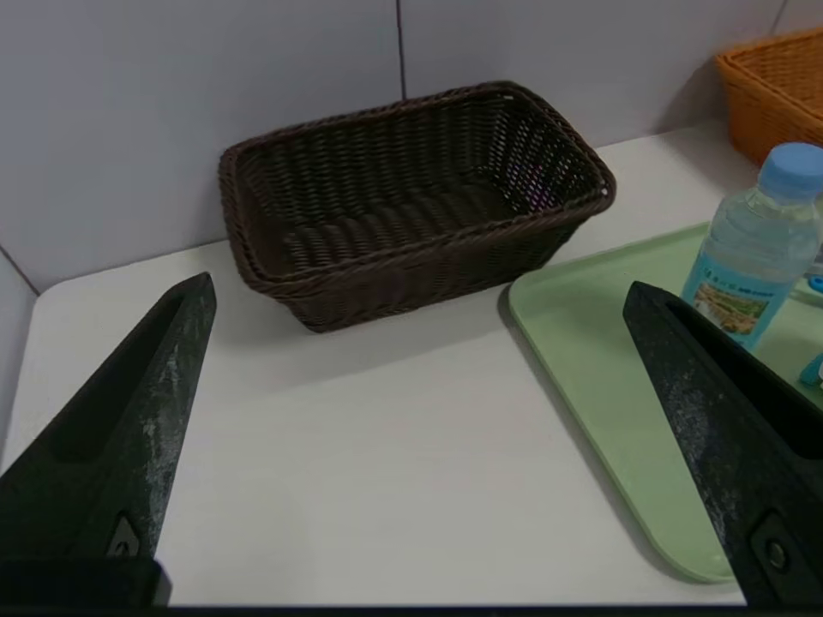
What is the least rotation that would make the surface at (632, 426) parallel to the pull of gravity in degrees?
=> 89
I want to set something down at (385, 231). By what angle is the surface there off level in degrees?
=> 1
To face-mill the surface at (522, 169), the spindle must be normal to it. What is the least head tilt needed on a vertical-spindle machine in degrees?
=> 72
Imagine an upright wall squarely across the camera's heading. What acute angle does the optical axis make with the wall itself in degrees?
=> 42
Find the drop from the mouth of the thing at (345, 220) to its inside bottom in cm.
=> 9.4
